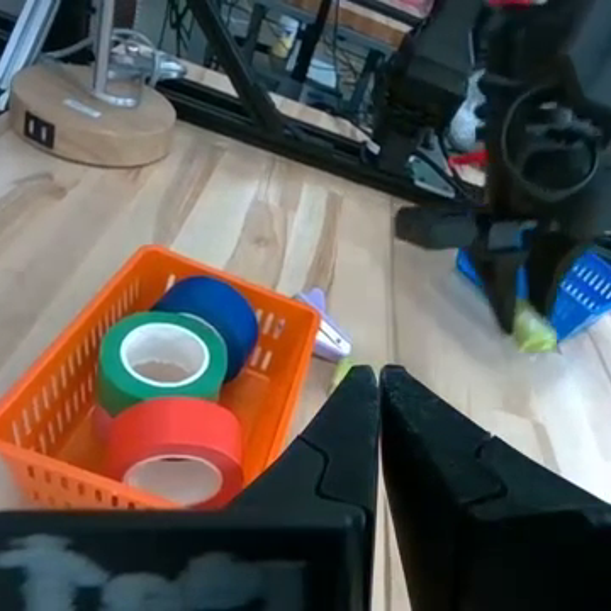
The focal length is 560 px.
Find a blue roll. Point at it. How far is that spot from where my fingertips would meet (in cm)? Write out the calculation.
Where the fingertips would meet: pixel (391, 397), depth ≈ 10.9 cm
Blue roll: pixel (209, 314), depth ≈ 29.7 cm
Ahead = object depth − fingertip depth = 29.7 − 10.9 = 18.8 cm
Right of the fingertips ≈ -7.9 cm
Down from the fingertips ≈ -1.2 cm
Distance = √(ahead² + right² + down²) = √(18.8² + (-7.9)² + (-1.2)²) = 20.4 cm
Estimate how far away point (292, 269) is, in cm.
45.5
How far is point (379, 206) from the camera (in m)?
0.598
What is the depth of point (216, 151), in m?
0.564
